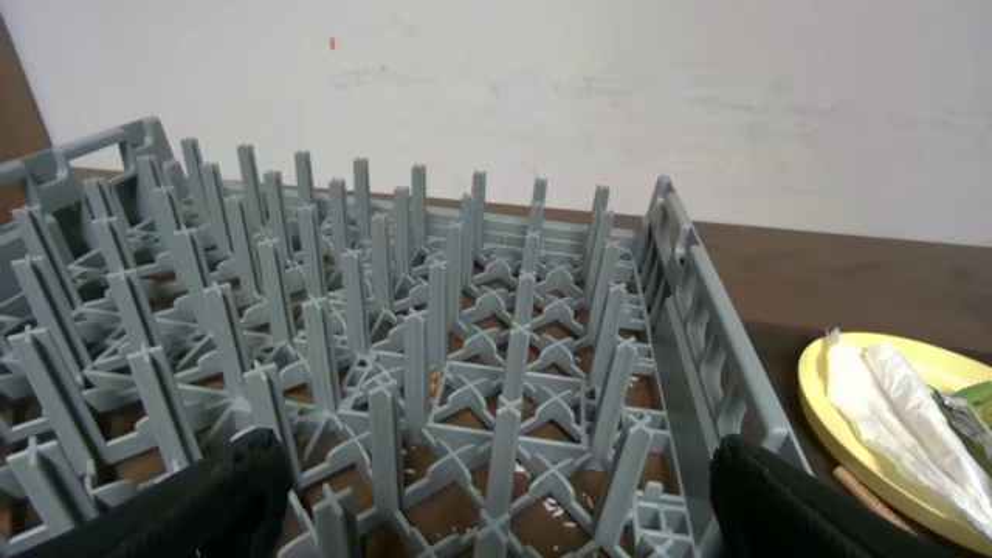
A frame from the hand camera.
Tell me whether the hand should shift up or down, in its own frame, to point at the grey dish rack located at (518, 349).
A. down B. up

A

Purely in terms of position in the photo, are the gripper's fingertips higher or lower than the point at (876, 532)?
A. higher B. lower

A

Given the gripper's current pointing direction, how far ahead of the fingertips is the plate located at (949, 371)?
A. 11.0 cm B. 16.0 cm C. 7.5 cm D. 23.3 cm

D

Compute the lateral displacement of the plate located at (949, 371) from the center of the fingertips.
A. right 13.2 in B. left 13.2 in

A

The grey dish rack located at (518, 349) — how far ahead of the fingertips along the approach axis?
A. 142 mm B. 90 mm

A

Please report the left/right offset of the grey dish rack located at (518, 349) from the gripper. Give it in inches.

Right 0.4 in.

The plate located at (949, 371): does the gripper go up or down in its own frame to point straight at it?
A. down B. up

A

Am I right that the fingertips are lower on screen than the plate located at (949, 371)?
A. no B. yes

B

